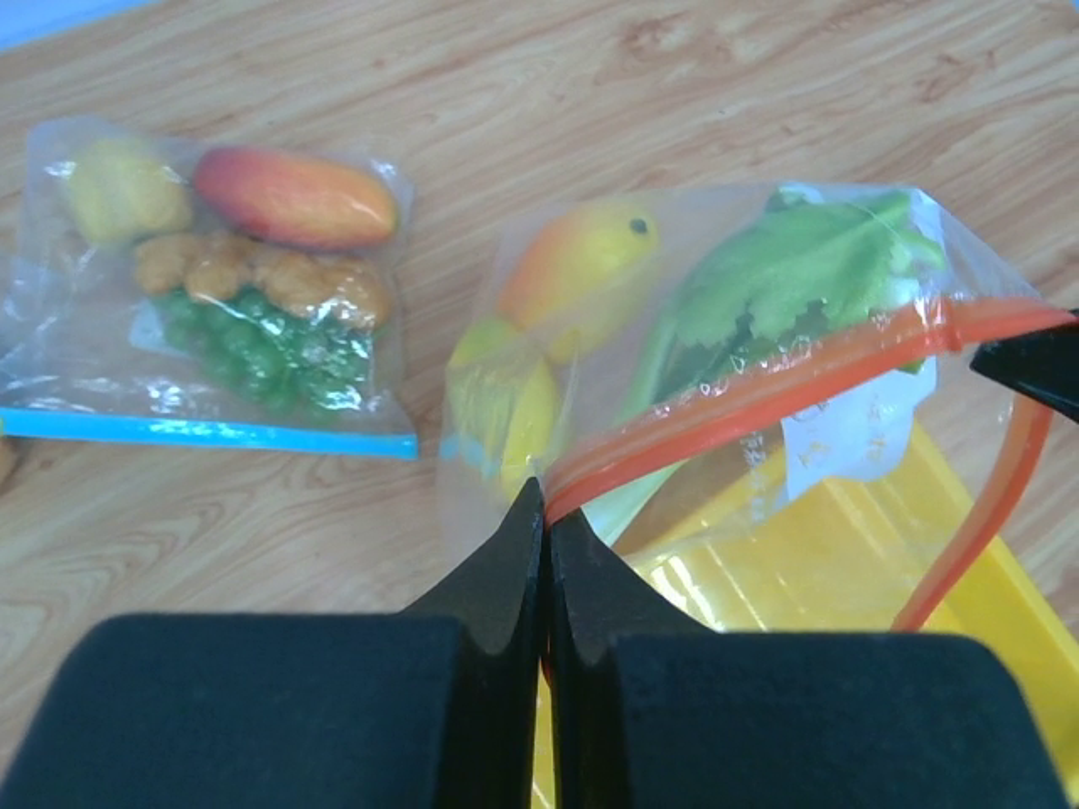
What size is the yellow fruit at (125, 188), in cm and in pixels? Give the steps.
Real span ≈ 5.4 cm
Edge pixels: (114, 138), (137, 238)
Apparent span = √((137 − 114)² + (238 − 138)²) = 103 px
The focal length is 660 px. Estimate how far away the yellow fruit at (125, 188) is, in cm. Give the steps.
Distance = focal length × real span / apparent span = 660 × 5.4 / 103 = 34.6 cm
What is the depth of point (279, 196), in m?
0.354
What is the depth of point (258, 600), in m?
0.367
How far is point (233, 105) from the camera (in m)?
0.419
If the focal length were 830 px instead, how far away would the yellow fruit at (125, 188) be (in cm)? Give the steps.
Distance = focal length × real span / apparent span = 830 × 5.4 / 103 = 43.5 cm
